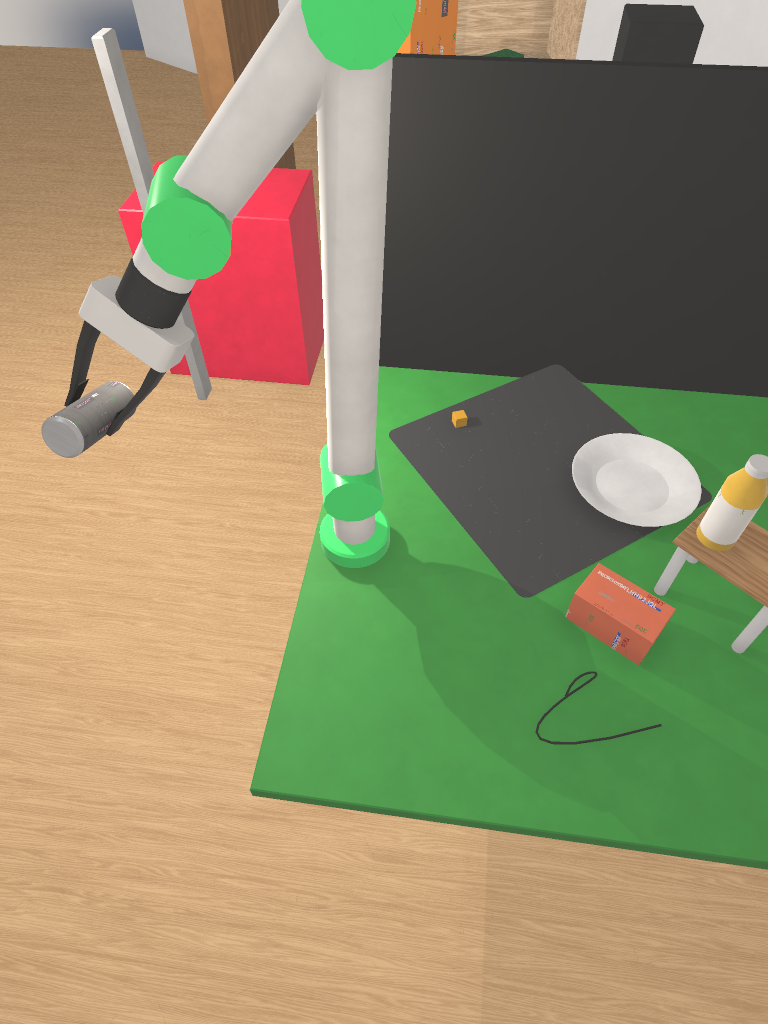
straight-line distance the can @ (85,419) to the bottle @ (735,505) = 81.6 cm
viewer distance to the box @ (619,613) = 92.3 cm
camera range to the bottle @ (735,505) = 85.0 cm
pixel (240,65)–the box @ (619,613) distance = 196.5 cm
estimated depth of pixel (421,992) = 127.7 cm
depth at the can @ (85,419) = 78.2 cm
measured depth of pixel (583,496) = 111.5 cm
